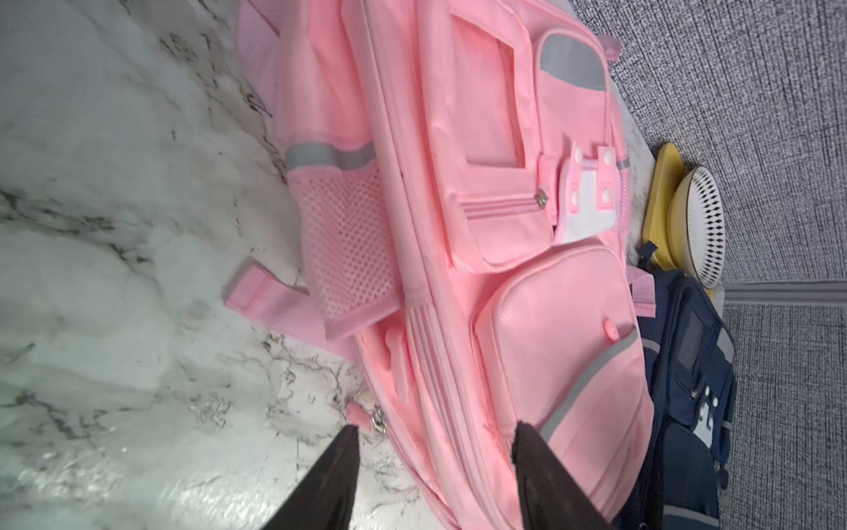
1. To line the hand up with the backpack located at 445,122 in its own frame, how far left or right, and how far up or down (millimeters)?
right 8 mm, up 82 mm
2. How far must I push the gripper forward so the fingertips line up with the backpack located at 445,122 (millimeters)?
93 mm
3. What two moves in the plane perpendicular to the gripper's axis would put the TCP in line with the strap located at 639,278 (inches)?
right 10.8 in, down 3.9 in
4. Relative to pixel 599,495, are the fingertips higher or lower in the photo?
higher
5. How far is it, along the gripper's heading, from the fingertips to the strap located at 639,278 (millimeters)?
274 mm
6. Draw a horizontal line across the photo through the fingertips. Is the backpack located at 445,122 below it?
no
